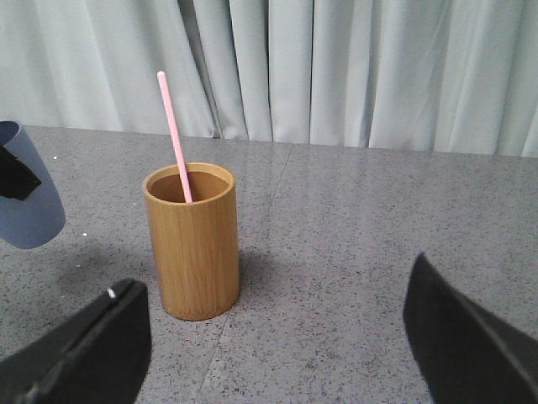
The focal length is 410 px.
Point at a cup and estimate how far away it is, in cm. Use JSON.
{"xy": [193, 235], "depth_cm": 34.9}
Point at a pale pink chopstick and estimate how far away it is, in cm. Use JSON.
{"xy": [161, 76], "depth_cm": 38.8}
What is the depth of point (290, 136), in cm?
78.4
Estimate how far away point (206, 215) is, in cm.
34.5
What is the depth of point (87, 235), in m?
0.53
